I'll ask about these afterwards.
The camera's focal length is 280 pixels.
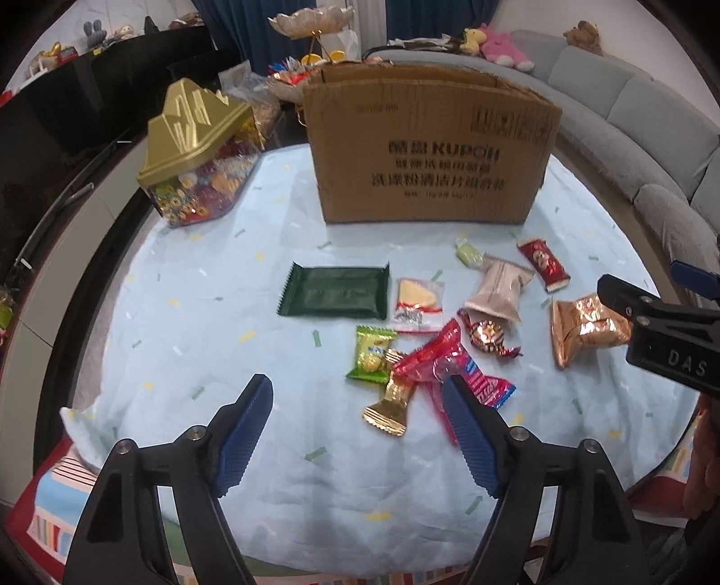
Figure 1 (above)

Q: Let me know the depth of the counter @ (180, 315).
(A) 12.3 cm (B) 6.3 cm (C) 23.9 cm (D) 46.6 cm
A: C
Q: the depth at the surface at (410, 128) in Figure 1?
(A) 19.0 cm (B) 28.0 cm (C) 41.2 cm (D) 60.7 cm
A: A
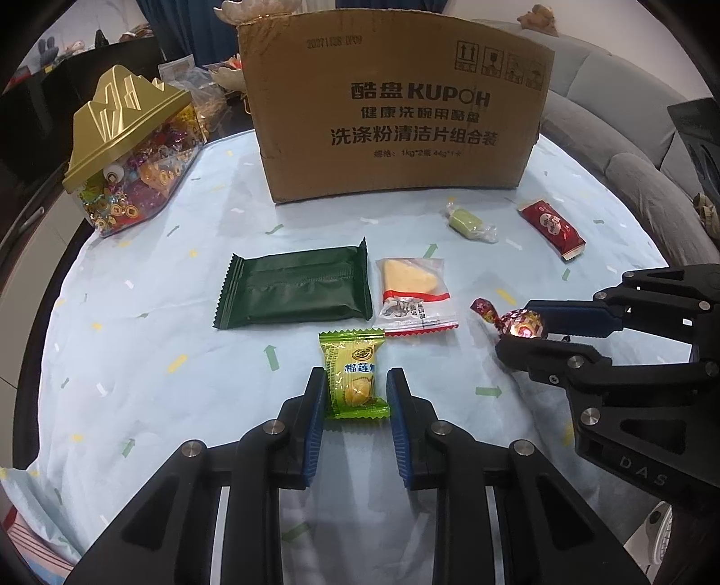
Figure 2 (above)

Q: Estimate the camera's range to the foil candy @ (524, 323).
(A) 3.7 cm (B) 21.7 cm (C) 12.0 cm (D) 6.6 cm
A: C
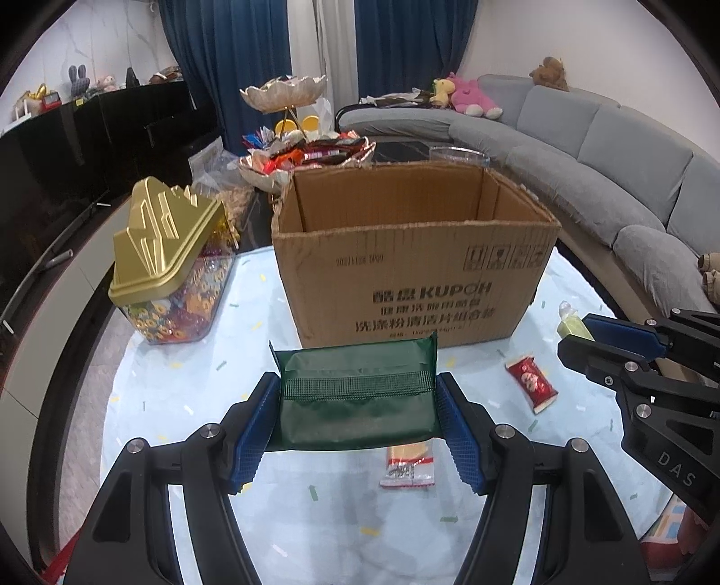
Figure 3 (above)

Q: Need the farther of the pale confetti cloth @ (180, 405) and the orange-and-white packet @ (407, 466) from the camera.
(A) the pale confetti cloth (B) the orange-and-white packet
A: A
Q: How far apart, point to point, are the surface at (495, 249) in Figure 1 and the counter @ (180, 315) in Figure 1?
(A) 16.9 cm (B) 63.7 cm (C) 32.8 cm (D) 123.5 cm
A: C
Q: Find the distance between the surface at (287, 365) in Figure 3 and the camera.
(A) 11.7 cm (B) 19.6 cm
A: A
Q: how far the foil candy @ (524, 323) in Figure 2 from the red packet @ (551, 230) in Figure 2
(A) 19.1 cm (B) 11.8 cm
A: B
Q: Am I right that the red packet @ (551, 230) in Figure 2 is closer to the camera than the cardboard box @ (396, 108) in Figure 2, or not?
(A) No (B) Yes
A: A
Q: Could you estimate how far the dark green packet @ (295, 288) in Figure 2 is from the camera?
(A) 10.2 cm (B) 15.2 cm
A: B
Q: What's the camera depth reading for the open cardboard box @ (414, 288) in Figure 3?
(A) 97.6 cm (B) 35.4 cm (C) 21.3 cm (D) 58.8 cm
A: C
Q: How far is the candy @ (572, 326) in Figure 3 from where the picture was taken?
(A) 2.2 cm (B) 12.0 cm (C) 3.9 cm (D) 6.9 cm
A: B
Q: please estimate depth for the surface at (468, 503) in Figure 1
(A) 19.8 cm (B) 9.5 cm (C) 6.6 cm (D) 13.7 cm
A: D
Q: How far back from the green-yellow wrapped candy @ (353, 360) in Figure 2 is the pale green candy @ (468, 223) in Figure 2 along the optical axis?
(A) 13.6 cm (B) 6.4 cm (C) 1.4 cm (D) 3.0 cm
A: B
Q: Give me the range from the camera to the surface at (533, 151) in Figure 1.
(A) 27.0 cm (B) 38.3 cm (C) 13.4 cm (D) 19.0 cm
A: D
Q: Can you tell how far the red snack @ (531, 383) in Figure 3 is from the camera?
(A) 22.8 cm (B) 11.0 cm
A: A
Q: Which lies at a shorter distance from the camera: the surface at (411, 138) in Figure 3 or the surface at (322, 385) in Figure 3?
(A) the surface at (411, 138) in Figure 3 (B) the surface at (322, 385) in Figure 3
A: B
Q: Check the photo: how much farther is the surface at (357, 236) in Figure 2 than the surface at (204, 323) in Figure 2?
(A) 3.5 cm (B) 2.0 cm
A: A
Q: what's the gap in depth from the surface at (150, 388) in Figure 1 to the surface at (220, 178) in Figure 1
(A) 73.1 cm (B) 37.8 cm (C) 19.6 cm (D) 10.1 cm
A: D
